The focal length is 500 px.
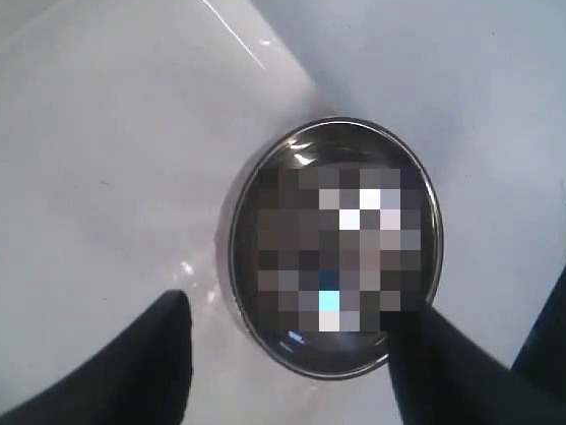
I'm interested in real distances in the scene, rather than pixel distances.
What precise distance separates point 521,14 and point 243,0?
21.7 centimetres

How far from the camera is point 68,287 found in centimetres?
24.4

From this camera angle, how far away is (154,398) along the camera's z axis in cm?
9.1

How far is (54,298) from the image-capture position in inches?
9.50

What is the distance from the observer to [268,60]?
0.29m

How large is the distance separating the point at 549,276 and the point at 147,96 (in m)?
0.30

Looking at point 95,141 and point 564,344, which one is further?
point 564,344

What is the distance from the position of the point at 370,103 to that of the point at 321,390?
6.92 inches

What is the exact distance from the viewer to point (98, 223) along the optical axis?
9.82 inches

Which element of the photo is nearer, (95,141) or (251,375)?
(95,141)

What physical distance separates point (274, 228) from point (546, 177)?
228 millimetres

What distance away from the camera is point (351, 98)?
0.996ft

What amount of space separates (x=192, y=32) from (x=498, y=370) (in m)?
0.24

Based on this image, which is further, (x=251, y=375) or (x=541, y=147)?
(x=541, y=147)

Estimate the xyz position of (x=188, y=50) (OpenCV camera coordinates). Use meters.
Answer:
(-0.051, -0.088, 0.268)

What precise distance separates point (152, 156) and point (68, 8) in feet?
0.27

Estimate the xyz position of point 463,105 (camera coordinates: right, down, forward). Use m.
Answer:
(0.122, -0.072, 0.337)

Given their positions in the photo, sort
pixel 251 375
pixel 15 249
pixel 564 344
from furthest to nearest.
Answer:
pixel 564 344 > pixel 251 375 > pixel 15 249

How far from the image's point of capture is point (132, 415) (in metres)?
0.08

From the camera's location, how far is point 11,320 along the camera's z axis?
0.763 feet

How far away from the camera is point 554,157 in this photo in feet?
1.22

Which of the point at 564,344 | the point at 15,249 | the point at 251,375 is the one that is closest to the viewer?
the point at 15,249

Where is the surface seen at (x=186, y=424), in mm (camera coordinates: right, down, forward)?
(-50, 109, 264)
